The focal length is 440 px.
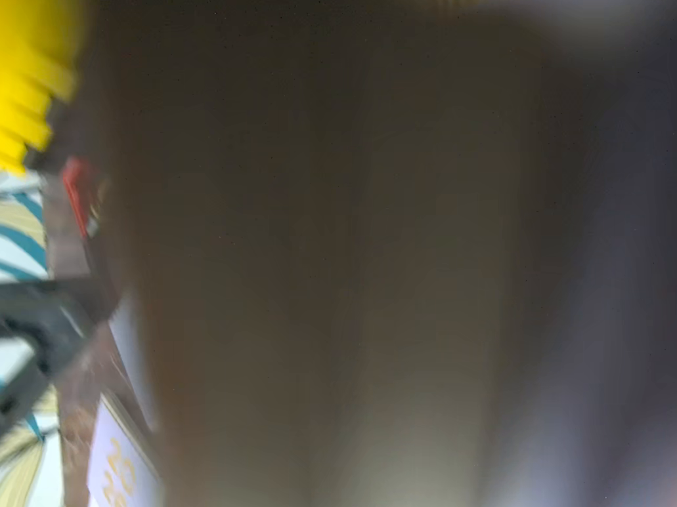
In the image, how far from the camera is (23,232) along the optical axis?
775 millimetres

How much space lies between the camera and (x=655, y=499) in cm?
18.2

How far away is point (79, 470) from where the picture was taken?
25.59 inches

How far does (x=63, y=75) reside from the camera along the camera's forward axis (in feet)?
0.874

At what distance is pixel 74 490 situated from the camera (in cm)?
66.0

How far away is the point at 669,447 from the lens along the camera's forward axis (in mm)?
178

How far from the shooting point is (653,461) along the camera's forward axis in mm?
182

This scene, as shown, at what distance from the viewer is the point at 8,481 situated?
2.279ft

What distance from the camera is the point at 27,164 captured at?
0.313 m
